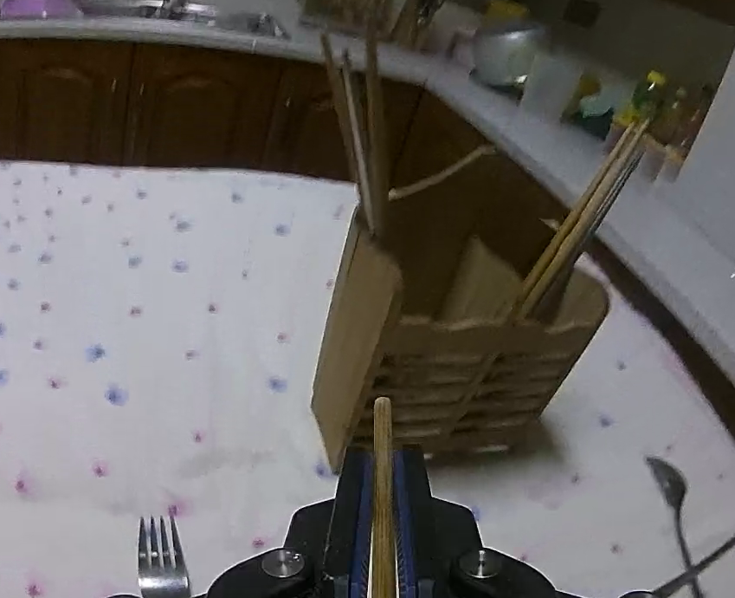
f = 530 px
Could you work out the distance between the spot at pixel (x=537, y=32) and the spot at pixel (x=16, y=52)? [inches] Around 51.2 inches, point to point.
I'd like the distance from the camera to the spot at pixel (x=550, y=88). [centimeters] Around 118.4 centimeters.
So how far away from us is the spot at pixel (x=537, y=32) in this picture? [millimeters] About 1258 millimeters.
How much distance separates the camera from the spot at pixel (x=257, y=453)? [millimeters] Looks like 301 millimeters.
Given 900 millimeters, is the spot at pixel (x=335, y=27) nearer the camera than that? nope
